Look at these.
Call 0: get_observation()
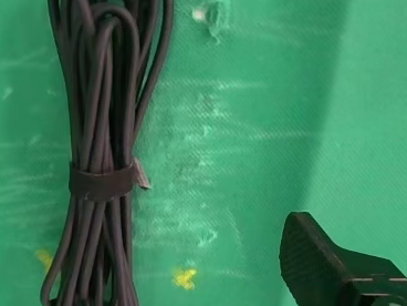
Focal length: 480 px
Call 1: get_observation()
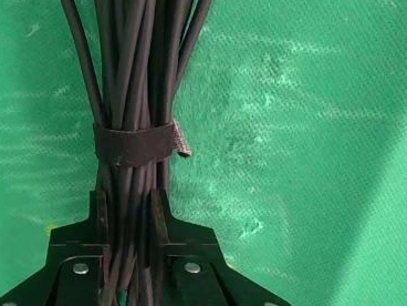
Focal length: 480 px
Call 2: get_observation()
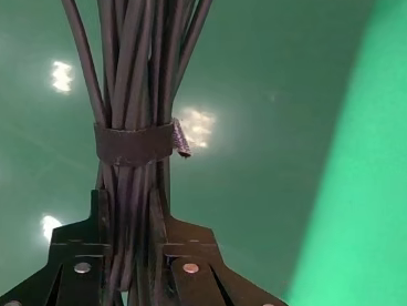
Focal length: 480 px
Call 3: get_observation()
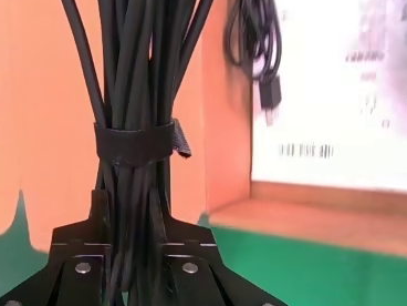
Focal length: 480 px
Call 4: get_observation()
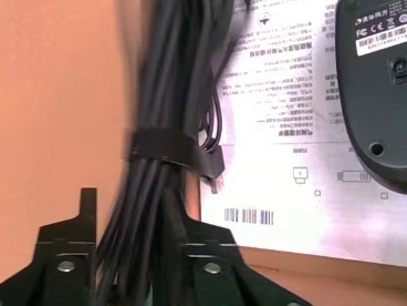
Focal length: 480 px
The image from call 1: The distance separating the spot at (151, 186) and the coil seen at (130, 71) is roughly 3.7 cm.
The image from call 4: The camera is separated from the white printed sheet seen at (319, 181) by 29.3 cm.
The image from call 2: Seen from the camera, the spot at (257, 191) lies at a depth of 51.9 cm.
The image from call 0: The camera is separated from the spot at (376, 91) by 22.1 cm.
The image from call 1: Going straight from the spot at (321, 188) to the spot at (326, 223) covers 1.5 cm.
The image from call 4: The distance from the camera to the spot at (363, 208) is 28.3 cm.
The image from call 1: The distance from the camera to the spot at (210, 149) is 18.4 cm.
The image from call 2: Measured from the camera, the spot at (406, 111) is 42.7 cm away.
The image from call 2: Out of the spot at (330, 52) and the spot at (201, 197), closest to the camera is the spot at (330, 52).
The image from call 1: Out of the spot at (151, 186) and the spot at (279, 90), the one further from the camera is the spot at (279, 90).
